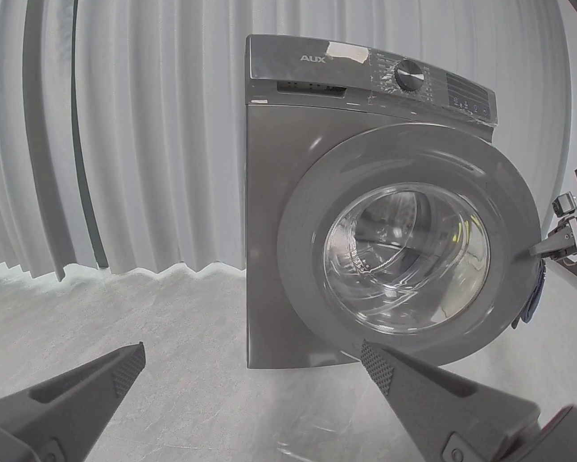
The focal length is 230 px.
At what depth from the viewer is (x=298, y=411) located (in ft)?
1.794

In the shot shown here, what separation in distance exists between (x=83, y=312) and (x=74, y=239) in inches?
15.56

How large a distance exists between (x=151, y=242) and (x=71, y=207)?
43.5 centimetres

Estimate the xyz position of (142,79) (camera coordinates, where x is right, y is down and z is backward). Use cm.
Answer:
(-55.1, -60.5, -69.1)

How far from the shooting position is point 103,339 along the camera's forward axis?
24.73 inches

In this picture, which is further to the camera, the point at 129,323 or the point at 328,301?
the point at 129,323

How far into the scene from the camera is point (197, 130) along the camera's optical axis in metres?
0.848

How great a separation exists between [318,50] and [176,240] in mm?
1003

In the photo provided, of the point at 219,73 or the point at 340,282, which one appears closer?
the point at 340,282

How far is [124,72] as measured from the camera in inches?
25.31

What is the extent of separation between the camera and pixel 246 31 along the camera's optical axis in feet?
2.345

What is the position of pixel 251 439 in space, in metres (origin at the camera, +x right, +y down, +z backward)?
(-0.071, 0.525, -0.459)

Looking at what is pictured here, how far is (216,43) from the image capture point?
2.317 feet

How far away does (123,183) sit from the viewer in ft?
2.772

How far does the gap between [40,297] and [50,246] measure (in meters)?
0.281

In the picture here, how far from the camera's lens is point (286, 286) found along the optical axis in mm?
489

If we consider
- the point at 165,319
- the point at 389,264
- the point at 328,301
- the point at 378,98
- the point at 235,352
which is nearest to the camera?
the point at 378,98

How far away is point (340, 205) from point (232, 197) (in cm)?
62.9

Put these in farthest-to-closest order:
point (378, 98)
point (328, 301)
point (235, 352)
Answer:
point (235, 352) → point (328, 301) → point (378, 98)

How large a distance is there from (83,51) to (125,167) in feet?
1.751

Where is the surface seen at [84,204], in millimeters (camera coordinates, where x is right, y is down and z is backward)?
(-915, -125, -796)

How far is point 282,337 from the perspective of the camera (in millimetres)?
587

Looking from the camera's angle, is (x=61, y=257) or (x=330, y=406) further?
(x=61, y=257)
